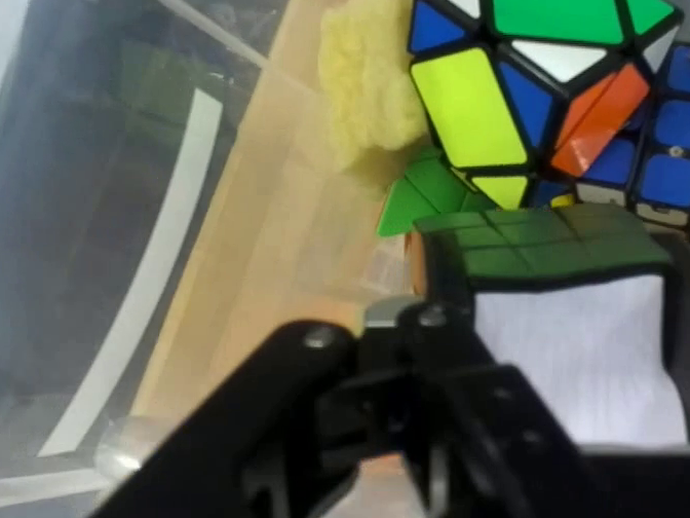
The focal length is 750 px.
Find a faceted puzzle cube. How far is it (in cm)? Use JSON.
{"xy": [541, 34], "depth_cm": 19.8}
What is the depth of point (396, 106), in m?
0.232
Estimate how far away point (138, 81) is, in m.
0.168
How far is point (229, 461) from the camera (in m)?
0.091
